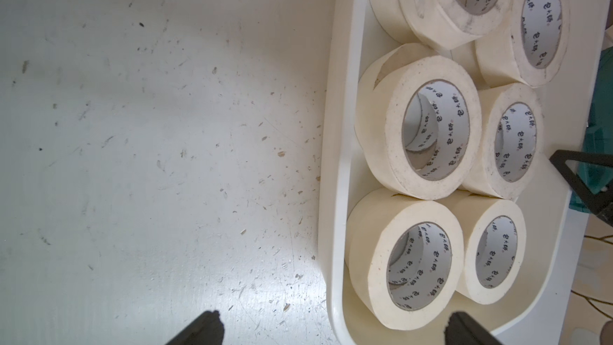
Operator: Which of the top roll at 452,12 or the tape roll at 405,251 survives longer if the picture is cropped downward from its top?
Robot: The tape roll
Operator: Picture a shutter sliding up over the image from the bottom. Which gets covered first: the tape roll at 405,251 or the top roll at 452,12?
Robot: The tape roll
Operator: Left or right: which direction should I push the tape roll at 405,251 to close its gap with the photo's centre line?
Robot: Left
